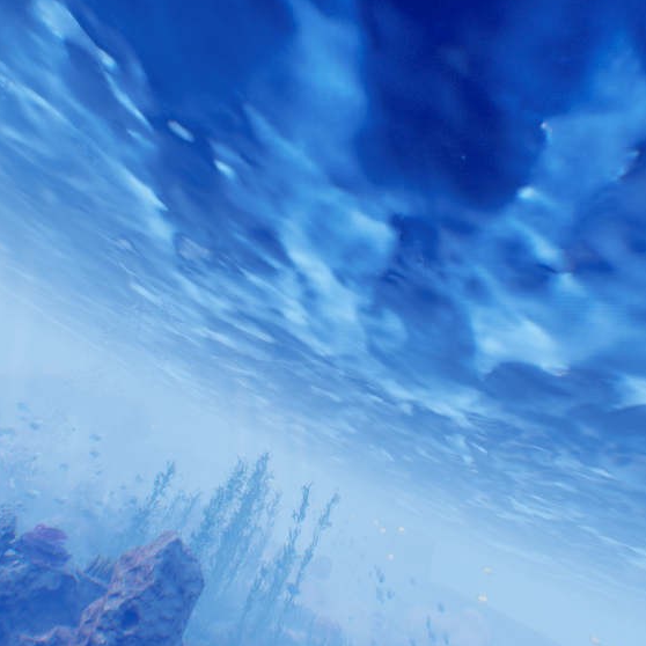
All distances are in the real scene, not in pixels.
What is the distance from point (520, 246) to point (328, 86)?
4700 mm

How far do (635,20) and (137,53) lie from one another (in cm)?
810

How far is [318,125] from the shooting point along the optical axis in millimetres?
7222

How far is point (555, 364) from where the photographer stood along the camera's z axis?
33.5 ft

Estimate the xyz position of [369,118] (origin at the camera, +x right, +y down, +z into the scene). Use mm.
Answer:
(808, -3553, 6711)

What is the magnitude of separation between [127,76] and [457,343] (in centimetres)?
1064

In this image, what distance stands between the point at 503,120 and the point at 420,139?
4.23 ft

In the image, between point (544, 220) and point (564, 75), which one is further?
point (544, 220)

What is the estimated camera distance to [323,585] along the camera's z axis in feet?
105

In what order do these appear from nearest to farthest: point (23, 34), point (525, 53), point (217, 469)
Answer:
point (525, 53) → point (23, 34) → point (217, 469)

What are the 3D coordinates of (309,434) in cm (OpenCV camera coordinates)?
(-125, 1022, 3311)

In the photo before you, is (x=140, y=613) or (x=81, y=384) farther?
(x=81, y=384)

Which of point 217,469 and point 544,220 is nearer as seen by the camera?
point 544,220

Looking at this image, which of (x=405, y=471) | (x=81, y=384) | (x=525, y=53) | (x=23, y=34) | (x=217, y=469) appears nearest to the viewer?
(x=525, y=53)

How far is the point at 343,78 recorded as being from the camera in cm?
633

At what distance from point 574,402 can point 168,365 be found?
3144 cm

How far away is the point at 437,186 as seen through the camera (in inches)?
286

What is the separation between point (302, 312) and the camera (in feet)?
45.3

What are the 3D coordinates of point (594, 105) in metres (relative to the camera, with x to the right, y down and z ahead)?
(3.66, -2.92, 5.29)

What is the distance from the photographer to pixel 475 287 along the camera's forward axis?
9.06 metres

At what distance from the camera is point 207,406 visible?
151 ft

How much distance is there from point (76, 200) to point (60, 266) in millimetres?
10386

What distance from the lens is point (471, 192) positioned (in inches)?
278
